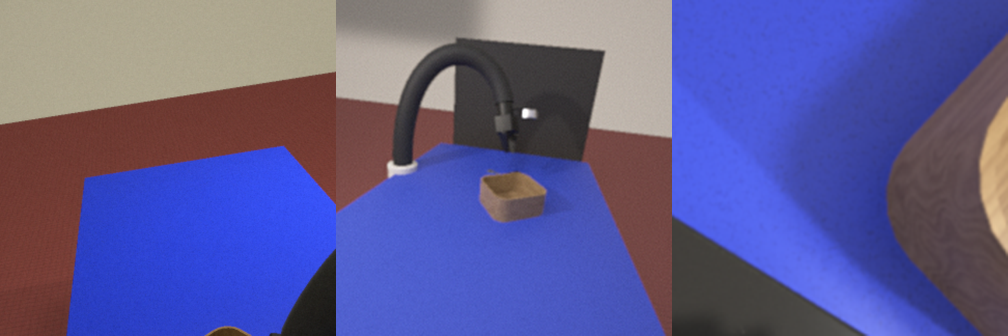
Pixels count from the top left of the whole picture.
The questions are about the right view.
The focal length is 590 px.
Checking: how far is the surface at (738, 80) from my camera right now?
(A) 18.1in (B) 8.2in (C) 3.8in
B
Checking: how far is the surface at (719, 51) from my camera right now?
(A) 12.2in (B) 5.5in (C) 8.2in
C
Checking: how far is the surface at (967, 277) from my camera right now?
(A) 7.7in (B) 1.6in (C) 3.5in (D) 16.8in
A
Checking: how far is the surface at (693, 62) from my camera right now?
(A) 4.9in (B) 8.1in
B
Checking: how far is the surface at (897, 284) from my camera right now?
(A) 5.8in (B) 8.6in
B
